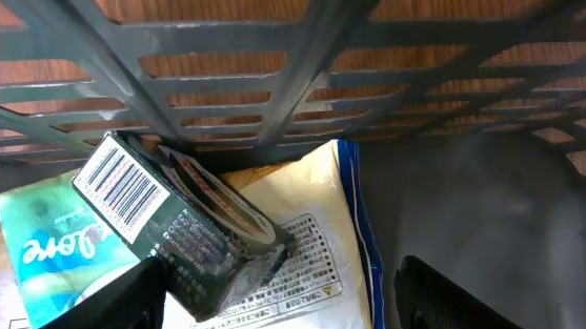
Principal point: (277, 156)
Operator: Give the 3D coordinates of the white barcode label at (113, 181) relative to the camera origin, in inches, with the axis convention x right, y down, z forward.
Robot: (-2.0, 0.3, 4.2)
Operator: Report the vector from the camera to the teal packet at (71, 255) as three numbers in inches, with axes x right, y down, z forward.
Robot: (-2.8, 1.4, 4.6)
